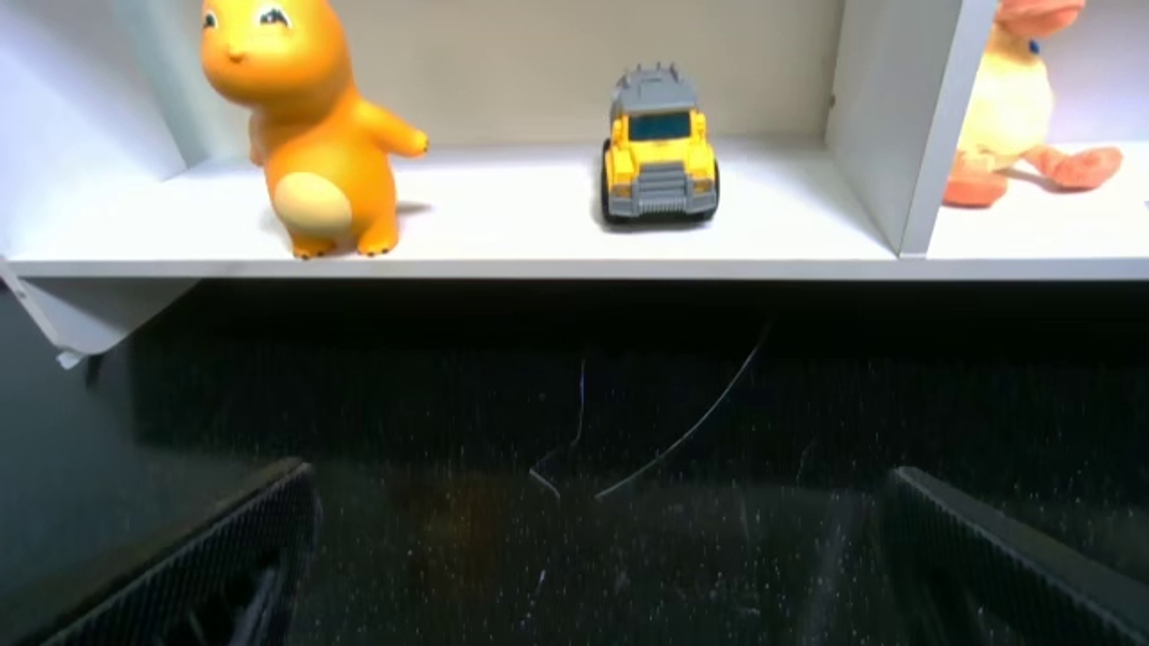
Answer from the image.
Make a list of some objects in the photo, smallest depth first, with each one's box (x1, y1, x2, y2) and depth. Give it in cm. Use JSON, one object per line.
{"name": "orange dinosaur toy", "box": [201, 0, 427, 258], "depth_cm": 28.9}
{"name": "yellow toy truck", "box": [600, 65, 720, 226], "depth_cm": 30.0}
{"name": "orange dinosaur toy", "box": [944, 0, 1122, 206], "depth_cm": 30.1}

